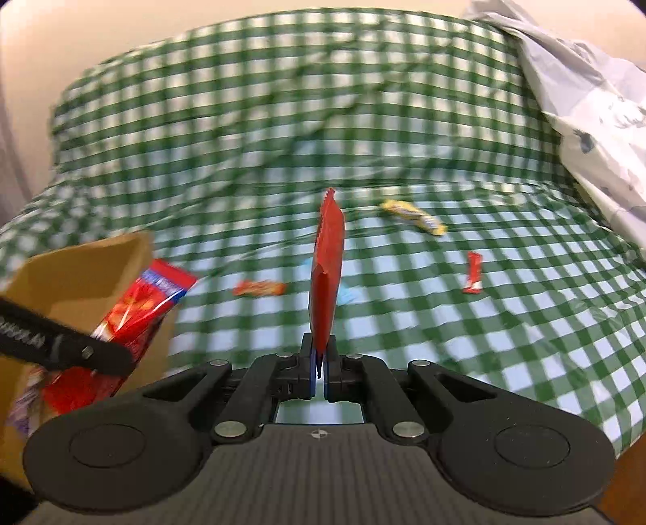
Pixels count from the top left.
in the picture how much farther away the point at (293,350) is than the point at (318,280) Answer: approximately 250 mm
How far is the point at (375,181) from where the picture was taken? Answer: approximately 601 mm
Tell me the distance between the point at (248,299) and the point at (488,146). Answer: approximately 622 mm
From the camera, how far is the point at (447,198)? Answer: approximately 590 mm
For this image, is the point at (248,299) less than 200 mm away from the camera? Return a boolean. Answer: false
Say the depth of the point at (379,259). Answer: approximately 462 mm
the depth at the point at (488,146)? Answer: approximately 588 mm
